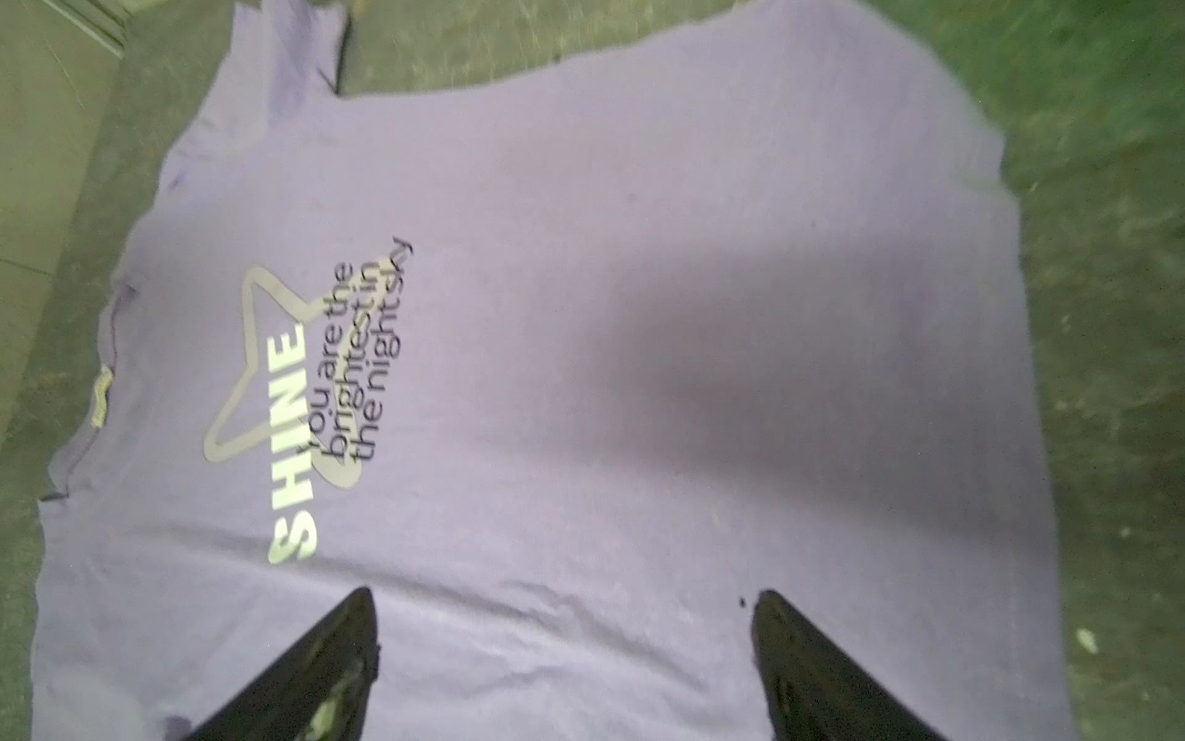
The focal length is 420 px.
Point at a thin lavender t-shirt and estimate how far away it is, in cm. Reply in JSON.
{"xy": [569, 351], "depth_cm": 22.0}
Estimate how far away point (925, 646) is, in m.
0.155
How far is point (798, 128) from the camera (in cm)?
20.6
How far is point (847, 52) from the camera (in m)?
0.206
